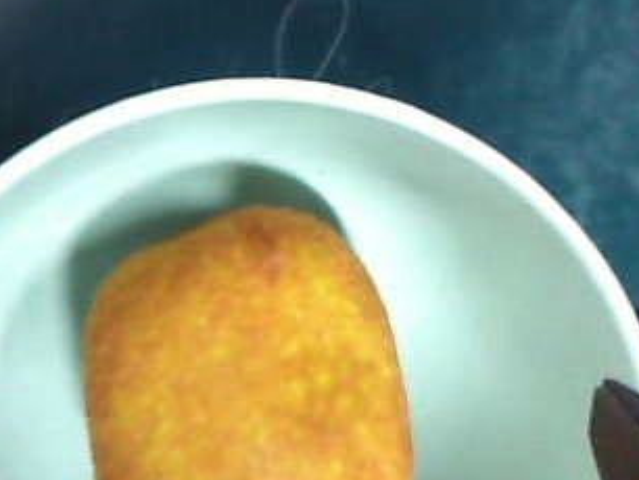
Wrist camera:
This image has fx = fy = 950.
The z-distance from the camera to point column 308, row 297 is 155 mm.
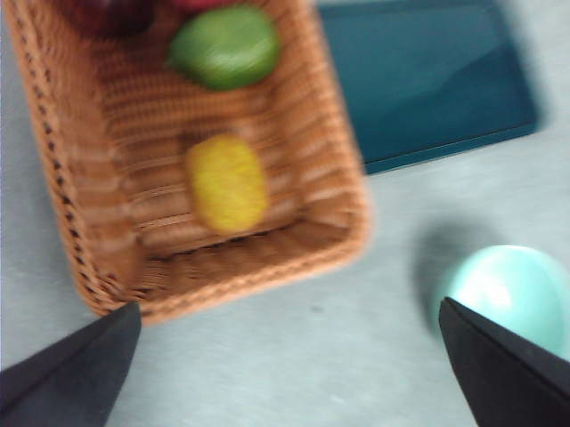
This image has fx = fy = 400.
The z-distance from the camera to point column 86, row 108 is 279 mm.
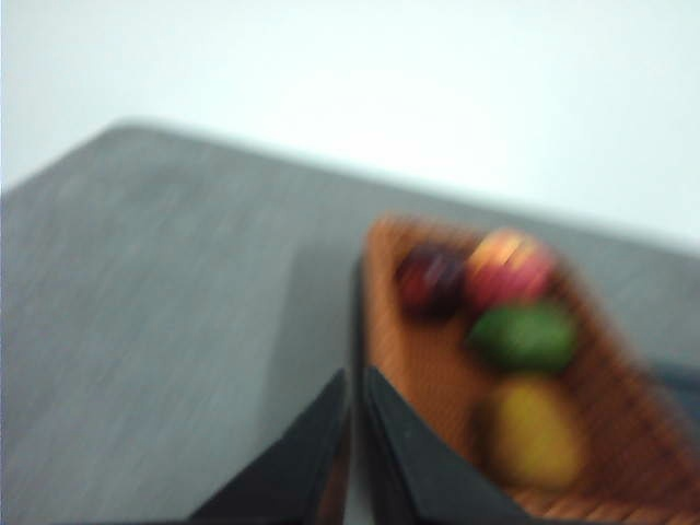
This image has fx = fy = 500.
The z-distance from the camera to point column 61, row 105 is 680 mm.
